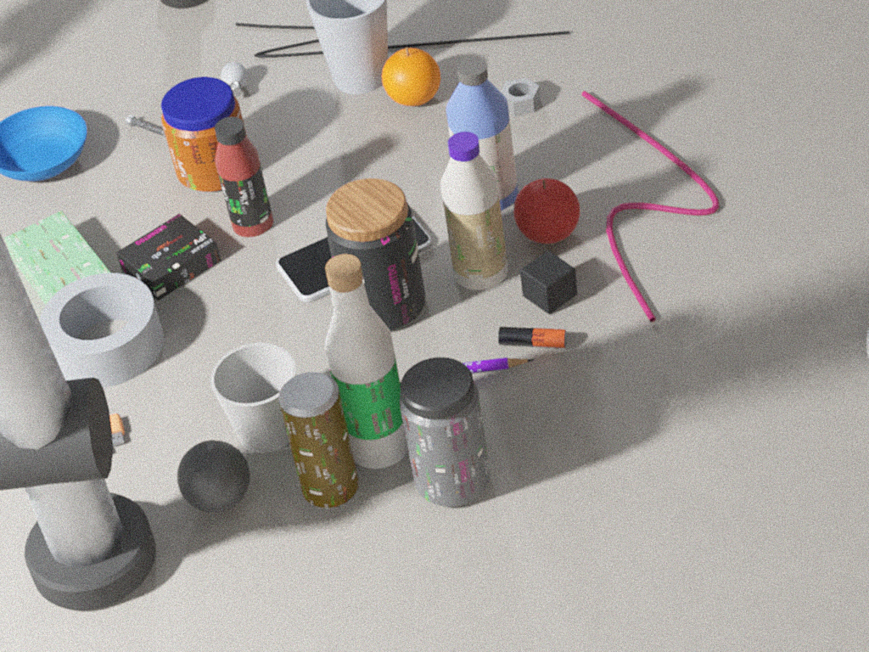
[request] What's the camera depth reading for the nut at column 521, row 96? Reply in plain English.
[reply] Its depth is about 2.16 metres.
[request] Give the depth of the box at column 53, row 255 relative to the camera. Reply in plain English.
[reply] Depth: 2.01 metres.
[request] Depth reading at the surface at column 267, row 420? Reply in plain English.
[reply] Roughly 1.79 metres from the viewpoint.
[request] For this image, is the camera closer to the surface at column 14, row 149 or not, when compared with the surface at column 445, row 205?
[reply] No
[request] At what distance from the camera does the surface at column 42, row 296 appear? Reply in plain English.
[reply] Estimated at 2.00 metres.
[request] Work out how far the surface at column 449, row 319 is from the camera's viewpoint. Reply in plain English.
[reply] Roughly 1.93 metres.
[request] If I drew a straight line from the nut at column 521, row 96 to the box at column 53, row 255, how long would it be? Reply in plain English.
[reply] The distance is about 0.55 metres.
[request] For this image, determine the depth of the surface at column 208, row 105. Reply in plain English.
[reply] Roughly 2.05 metres from the viewpoint.
